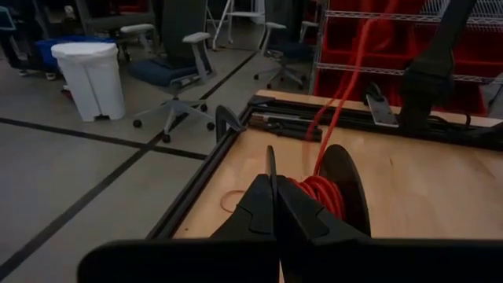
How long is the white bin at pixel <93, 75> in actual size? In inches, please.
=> 26.0
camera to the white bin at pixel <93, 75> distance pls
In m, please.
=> 2.005
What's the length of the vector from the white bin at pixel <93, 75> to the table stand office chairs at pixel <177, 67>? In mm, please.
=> 712
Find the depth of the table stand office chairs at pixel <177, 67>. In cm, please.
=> 190.5
